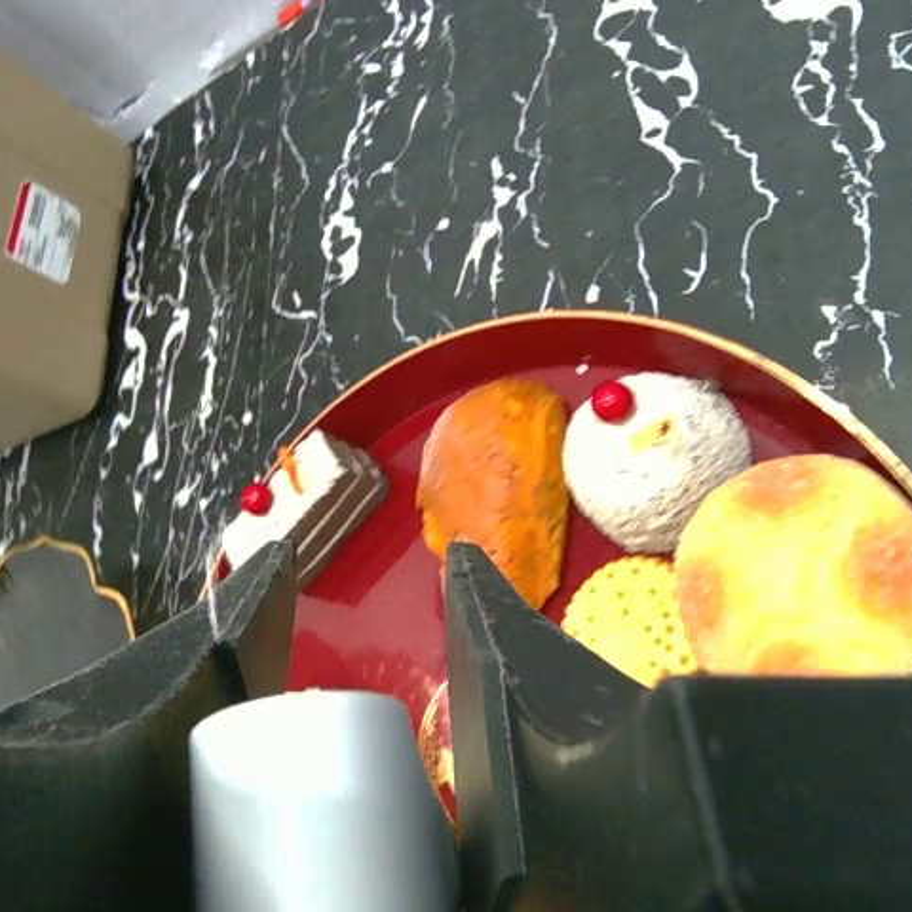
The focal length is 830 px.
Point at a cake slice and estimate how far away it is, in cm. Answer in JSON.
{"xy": [327, 485], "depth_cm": 31.2}
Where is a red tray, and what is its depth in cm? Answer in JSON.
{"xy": [365, 645], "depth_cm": 32.3}
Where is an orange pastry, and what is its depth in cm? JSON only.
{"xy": [814, 570], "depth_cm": 19.7}
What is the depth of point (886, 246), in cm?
24.6
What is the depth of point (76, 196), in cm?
51.0
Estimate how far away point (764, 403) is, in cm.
24.5
